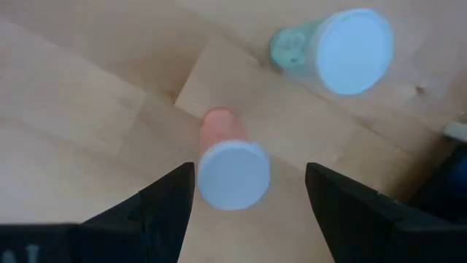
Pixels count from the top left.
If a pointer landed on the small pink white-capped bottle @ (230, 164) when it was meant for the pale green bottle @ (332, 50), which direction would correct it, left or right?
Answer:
right
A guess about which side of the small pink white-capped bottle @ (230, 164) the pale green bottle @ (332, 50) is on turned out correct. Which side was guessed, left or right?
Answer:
right
